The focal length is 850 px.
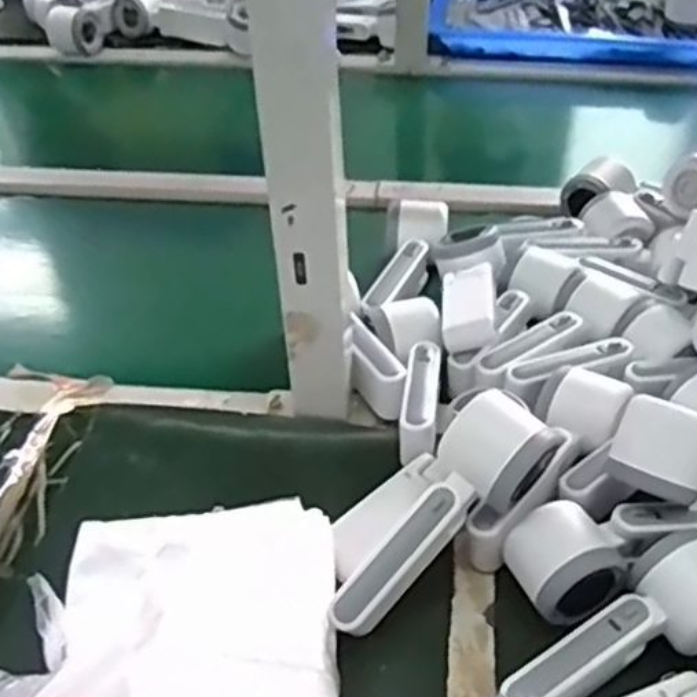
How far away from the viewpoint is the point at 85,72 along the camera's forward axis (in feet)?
4.005

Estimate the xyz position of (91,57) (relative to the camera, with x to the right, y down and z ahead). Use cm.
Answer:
(-34.6, -39.1, 121.1)

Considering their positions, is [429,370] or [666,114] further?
[666,114]

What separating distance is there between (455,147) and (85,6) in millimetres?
553

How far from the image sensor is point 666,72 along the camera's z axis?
1.143m

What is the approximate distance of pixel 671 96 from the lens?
47.06 inches

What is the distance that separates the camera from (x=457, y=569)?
1.734 feet

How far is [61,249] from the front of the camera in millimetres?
1932

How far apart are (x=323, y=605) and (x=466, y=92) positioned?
0.884m

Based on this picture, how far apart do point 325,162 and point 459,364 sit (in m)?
0.198

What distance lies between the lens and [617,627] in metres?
0.442

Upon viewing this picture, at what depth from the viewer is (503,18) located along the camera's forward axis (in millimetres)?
1232

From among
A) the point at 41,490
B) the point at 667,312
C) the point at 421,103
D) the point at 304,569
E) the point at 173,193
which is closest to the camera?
the point at 304,569

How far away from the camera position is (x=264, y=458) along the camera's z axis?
0.598m

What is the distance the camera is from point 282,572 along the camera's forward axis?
0.479 meters

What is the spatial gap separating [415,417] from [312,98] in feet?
0.687

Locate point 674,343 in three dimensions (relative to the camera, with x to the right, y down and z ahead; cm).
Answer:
(24.6, -0.3, 63.0)

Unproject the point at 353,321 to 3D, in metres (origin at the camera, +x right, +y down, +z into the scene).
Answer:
(0.005, -0.019, 0.644)

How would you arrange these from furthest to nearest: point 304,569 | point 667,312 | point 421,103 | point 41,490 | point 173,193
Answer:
point 421,103 > point 173,193 > point 667,312 > point 41,490 > point 304,569

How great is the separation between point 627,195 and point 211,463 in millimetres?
464

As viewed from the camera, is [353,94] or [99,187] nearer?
[99,187]

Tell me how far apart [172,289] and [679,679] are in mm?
1669

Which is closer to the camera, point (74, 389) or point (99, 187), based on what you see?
point (74, 389)
